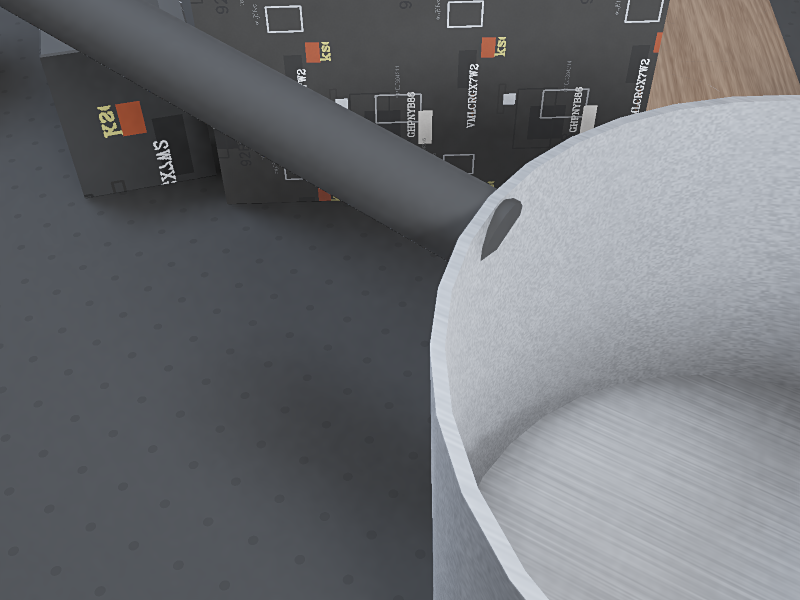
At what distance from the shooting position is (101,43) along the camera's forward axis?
0.785 feet

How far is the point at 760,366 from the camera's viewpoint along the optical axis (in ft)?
1.011

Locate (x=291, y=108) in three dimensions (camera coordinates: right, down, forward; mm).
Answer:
(-28, -49, 222)

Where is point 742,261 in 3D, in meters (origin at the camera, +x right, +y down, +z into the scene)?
(0.110, -0.012, 0.279)

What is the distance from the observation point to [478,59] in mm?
352

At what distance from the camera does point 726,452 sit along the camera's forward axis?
0.290 m

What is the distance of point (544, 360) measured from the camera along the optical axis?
279 mm

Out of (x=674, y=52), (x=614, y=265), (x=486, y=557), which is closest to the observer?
(x=486, y=557)

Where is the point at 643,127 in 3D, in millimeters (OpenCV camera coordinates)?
(66, -47, 236)

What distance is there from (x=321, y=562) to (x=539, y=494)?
0.072 m

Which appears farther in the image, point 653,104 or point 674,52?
point 674,52

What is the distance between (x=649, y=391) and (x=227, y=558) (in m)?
0.155

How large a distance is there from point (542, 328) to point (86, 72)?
223mm

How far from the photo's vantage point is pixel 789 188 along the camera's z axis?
0.259 m

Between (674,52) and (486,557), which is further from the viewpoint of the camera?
(674,52)

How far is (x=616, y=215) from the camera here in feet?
0.834

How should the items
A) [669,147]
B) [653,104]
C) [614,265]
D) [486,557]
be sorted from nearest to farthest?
[486,557], [669,147], [614,265], [653,104]

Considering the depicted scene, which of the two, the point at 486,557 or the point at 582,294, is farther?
the point at 582,294

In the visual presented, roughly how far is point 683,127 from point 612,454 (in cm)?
11.1

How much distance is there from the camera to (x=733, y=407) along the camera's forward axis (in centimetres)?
30.4

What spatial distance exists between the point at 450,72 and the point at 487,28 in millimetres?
23

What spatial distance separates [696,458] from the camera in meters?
0.288
